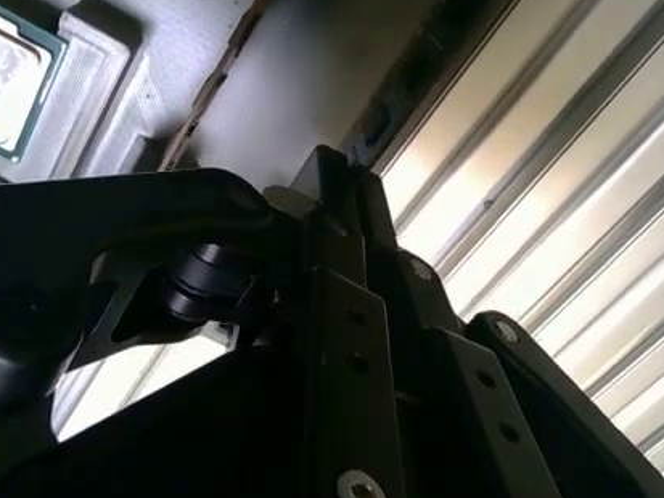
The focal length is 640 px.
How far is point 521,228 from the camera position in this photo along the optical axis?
0.651 ft

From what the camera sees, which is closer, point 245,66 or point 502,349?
point 502,349

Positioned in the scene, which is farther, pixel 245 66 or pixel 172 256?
pixel 245 66

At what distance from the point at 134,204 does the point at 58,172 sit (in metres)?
0.091

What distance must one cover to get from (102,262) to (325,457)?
0.041 m

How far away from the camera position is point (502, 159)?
0.186 meters

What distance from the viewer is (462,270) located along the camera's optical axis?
8.12 inches

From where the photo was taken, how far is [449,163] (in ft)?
0.610

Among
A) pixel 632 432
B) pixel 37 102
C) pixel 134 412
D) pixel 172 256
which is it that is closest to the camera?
pixel 134 412

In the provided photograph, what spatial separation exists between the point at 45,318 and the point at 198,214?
0.108ft

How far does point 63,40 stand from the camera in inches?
5.77

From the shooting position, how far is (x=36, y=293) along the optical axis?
0.240ft

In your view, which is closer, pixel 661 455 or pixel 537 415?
pixel 537 415

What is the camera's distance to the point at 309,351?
8.1 centimetres

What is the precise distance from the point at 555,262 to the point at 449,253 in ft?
0.114

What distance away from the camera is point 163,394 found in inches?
3.02

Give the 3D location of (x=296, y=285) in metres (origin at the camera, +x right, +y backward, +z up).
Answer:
(-0.006, -0.101, -0.006)

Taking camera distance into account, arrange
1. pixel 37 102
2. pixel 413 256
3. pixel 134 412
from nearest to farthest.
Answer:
pixel 134 412 → pixel 413 256 → pixel 37 102

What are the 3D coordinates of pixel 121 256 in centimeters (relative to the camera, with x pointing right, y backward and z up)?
(-2.9, -8.8, -0.1)

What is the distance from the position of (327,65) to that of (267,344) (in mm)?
92

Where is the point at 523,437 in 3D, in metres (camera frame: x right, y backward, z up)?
(0.024, -0.082, -0.024)

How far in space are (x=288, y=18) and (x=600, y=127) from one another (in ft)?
0.308

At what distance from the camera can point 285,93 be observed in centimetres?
16.6
